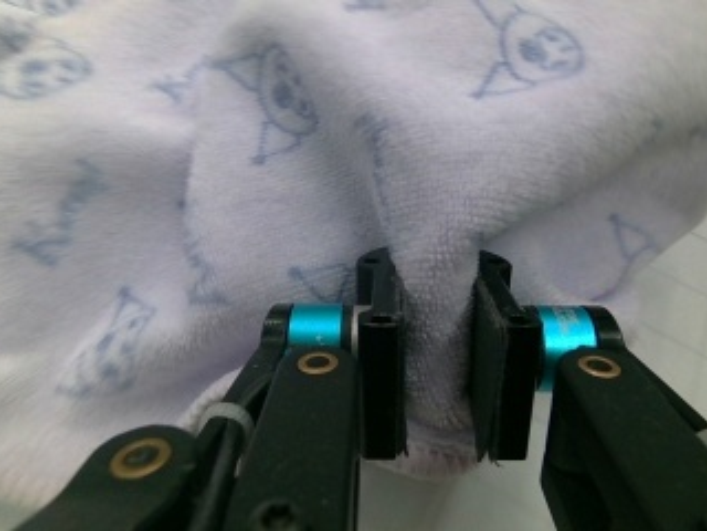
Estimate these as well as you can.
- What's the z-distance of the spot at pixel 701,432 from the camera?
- Roughly 62 mm.
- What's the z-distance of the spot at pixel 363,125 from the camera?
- Roughly 95 mm.
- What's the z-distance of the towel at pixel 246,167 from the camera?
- Roughly 115 mm.
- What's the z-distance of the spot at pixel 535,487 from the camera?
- Roughly 109 mm.
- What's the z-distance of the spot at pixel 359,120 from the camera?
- Roughly 95 mm.
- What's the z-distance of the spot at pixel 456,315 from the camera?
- Roughly 88 mm.
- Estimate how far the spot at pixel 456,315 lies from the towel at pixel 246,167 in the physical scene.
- About 61 mm.
